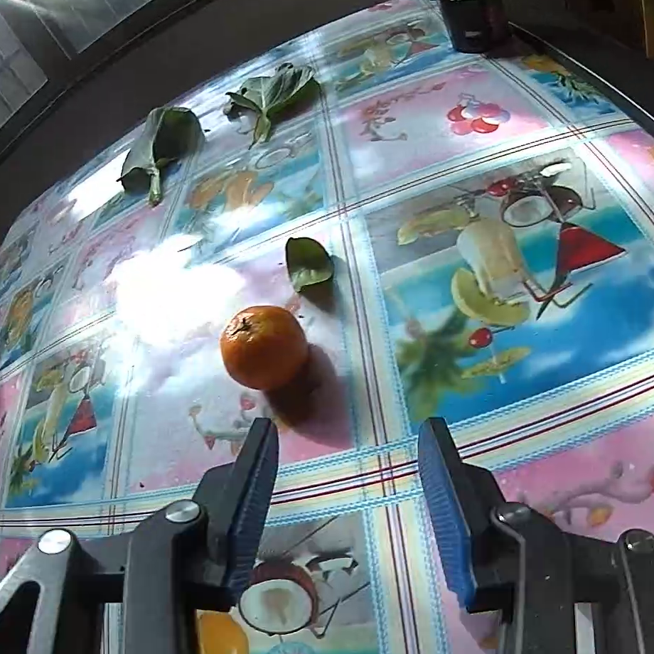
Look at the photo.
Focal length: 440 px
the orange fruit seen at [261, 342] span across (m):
0.036
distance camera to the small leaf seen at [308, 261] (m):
0.227
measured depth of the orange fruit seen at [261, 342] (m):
0.172
